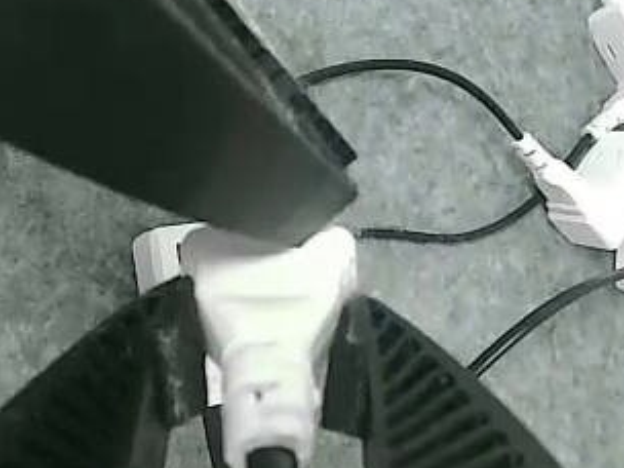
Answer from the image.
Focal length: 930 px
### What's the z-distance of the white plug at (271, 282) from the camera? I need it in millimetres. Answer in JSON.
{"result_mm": 130}

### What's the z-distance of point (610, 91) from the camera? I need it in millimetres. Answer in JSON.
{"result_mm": 420}

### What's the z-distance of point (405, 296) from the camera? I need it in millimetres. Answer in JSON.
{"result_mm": 351}

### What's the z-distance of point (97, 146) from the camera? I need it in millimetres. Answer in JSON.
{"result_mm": 91}

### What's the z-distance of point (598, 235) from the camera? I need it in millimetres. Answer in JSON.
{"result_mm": 373}

